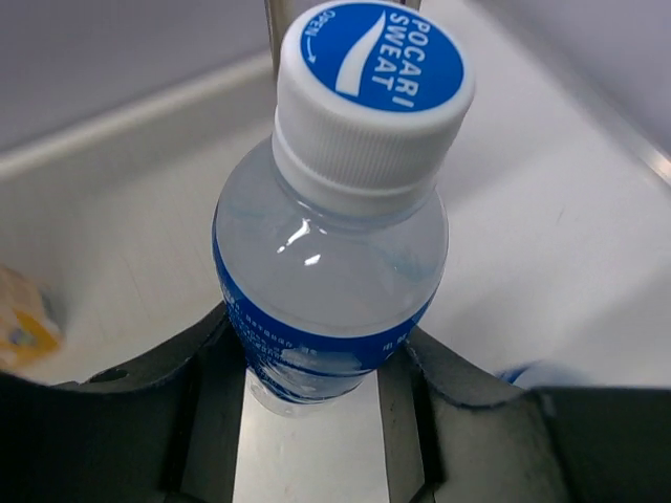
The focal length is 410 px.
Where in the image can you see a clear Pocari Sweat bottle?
(331, 263)

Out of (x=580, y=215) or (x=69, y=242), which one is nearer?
(x=69, y=242)

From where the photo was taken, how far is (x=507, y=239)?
1.396 ft

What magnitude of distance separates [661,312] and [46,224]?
579 millimetres

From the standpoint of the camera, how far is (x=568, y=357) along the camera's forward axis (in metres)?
0.380

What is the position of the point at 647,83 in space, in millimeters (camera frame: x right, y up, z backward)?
(385, 210, -499)

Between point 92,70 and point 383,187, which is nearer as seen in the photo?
point 383,187

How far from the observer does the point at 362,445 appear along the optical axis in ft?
1.141

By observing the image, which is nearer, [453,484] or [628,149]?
[453,484]

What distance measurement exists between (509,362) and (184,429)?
14.29 inches

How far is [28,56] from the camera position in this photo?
1.259 ft

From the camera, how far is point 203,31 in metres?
0.453

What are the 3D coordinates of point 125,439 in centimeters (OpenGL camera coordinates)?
(-2.9, -2.5, -5.6)

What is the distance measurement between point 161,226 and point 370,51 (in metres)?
0.331

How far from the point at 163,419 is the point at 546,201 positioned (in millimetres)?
466

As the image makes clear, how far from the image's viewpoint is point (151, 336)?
1.203 ft

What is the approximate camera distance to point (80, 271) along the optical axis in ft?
1.101

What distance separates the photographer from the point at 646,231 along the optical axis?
43.4 centimetres
